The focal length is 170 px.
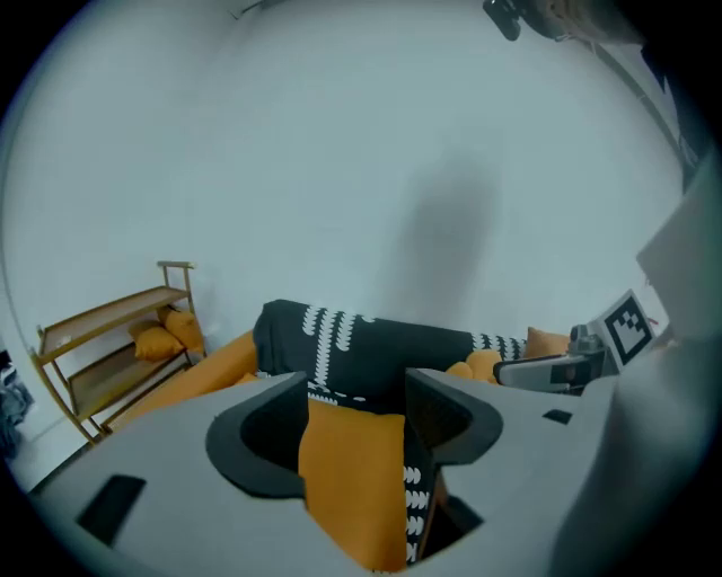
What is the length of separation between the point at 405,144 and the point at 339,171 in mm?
233

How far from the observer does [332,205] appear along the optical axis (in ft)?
1.73

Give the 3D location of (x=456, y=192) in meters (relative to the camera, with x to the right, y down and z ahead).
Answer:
(0.303, -0.303, 0.445)

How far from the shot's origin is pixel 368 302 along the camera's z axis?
58.0cm

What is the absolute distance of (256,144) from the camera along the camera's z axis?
513mm

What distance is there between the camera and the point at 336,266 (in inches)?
22.63

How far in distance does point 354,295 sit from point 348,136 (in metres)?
0.55

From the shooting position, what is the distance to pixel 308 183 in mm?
523

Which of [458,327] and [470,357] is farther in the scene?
[458,327]

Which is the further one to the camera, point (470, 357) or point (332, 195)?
point (332, 195)

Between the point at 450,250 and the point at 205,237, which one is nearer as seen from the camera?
the point at 450,250

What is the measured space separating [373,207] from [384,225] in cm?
6.6

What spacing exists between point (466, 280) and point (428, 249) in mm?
164

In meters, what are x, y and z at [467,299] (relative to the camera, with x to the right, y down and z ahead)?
(0.365, 0.033, 0.515)

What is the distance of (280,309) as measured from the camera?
1.970 feet

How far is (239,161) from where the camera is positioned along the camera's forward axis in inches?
21.32

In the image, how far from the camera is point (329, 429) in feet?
1.09

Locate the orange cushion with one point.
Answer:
[351, 475]
